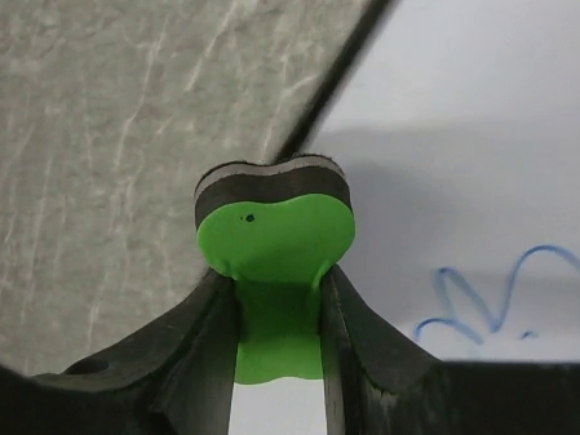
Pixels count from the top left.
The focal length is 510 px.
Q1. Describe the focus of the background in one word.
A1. Blurry

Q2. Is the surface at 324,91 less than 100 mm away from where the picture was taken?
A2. No

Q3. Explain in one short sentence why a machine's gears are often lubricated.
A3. Lubrication reduces friction and wear between the gear teeth.

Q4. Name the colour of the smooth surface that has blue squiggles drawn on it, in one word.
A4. White

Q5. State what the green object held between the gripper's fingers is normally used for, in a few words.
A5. Wiping off marker

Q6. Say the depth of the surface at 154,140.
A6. 392 mm

